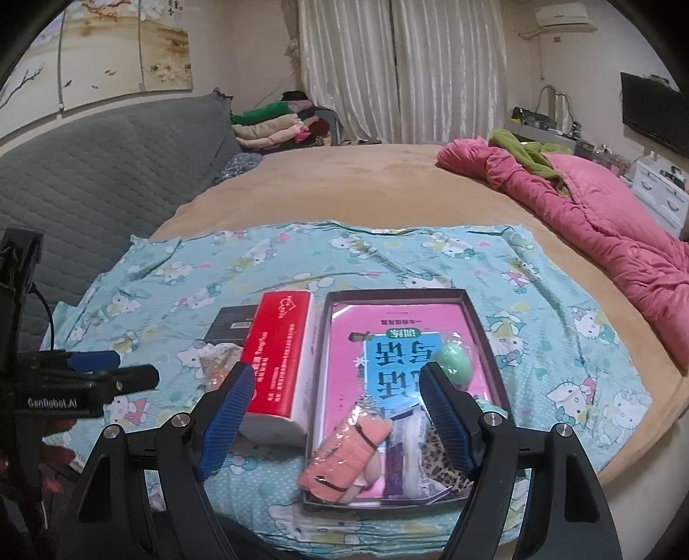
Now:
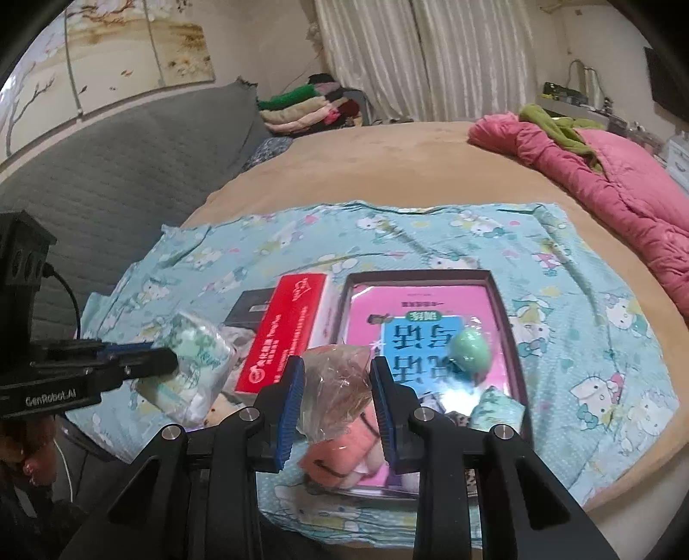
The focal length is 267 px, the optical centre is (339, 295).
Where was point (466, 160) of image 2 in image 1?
[434, 183]
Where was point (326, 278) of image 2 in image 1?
[310, 296]
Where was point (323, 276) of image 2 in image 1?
[307, 294]
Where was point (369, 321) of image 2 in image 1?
[351, 339]
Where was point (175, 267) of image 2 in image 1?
[144, 280]
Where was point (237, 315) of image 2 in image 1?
[218, 331]
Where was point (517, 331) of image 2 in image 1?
[493, 345]
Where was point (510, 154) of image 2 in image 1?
[479, 177]
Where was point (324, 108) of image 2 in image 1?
[295, 126]
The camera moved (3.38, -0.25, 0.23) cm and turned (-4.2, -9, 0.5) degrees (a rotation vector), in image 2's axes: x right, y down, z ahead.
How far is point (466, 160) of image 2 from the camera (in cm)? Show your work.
Match in image 1: (434, 183)
Lens distortion: too large to triangulate
Depth by eye ≈ 79.3 cm
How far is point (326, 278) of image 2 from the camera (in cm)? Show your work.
Match in image 1: (310, 296)
Lens distortion: small
With the camera's turn undone = (310, 296) rotated by (4.2, 9, -0.5) degrees = (352, 276)
Parallax in x = 352 − 326 = 26 px
Pixels from centre = 352 − 339 = 13 px
Depth = (focal length × move right − pixels from centre × move ahead) / parallax = (267 × 3.38 − 13 × 0.23) / 26 = (902.46 − 2.99) / 26 = 899.47 / 26 = 34.6 cm
